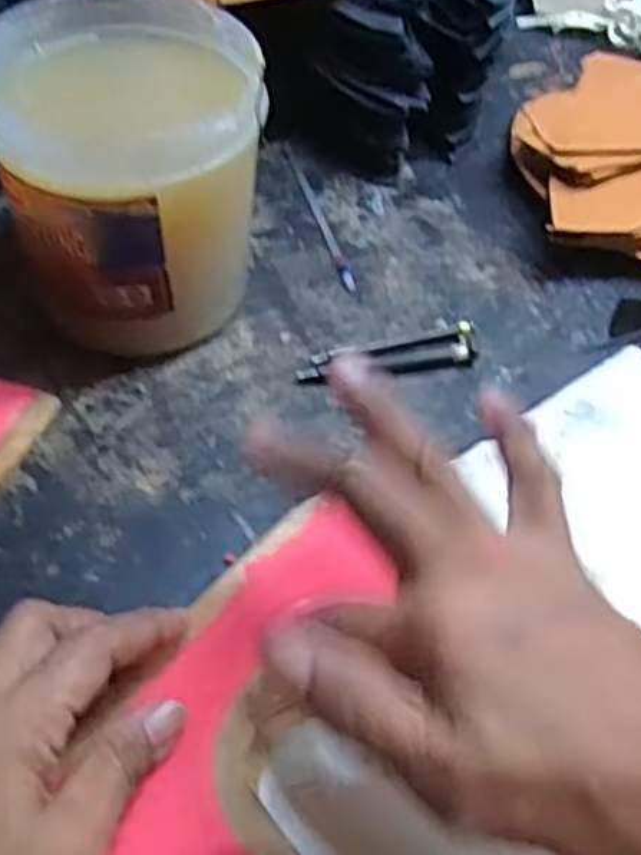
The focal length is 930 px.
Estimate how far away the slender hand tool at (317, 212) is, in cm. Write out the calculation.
Edges: (289, 148), (353, 293)
True size across the line of sight: about 9.0 cm
Size in pixels = sqrt((353 - 289)^2 + (293 - 148)^2) = 158 px
Distance = focal length * true size / size in pixels = 930 * 9.0 / 158 = 53.0 cm
